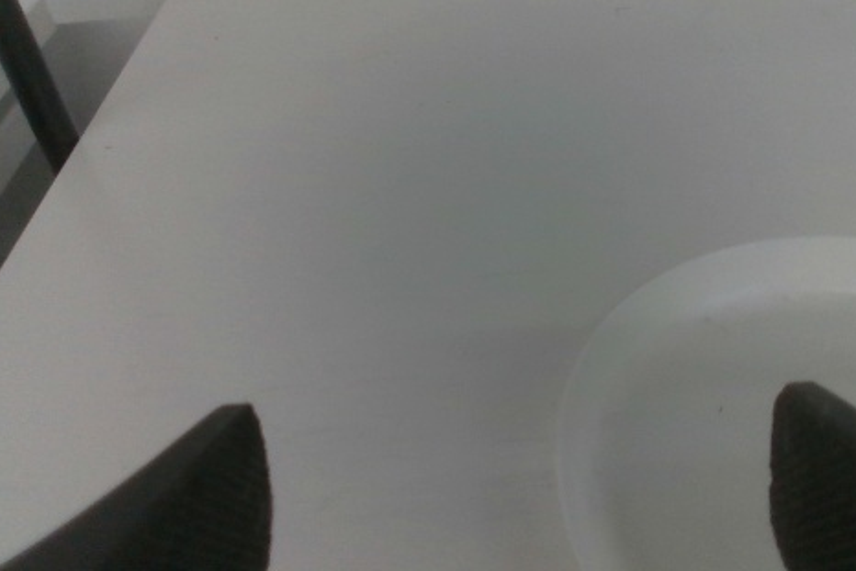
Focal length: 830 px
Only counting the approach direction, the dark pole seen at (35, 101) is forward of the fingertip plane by 12 inches.
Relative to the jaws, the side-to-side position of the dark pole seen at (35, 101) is 9 inches to the left.
